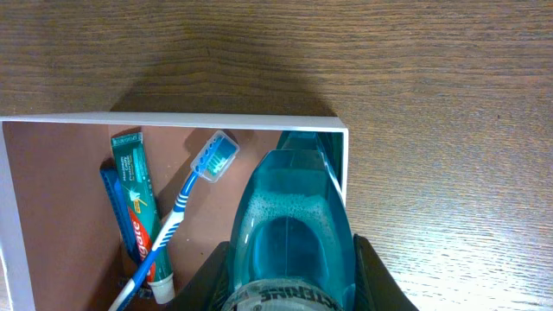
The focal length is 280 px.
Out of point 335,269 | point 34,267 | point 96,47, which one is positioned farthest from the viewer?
point 96,47

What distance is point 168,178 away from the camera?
0.762 ft

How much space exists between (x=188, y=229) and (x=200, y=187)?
40 mm

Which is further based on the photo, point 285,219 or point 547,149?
point 547,149

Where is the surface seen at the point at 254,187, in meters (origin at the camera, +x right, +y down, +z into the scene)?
(-0.006, 0.010, 0.082)

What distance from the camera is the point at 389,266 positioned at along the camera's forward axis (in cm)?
21.6

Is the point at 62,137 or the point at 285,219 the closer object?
the point at 285,219

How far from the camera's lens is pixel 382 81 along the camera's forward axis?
193 millimetres

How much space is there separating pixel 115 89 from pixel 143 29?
0.054 m

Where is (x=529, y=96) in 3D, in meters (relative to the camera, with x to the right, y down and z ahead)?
(0.165, -0.038, 0.179)

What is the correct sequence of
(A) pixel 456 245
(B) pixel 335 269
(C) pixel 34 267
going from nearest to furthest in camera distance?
(B) pixel 335 269, (C) pixel 34 267, (A) pixel 456 245

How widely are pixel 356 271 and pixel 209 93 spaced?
0.584 ft

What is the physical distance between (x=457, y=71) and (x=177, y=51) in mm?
199

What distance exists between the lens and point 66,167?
0.643 ft

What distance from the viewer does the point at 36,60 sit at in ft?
0.780

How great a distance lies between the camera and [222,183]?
22.5 centimetres

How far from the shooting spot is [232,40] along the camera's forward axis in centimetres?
20.6

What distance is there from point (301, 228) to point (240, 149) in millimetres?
148

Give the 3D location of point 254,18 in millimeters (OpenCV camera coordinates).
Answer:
(-14, -98, 200)

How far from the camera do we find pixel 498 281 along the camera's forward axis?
204 millimetres

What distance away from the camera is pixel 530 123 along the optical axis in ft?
0.596

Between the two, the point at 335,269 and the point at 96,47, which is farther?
the point at 96,47

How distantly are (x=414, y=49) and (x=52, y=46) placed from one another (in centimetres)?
28.5
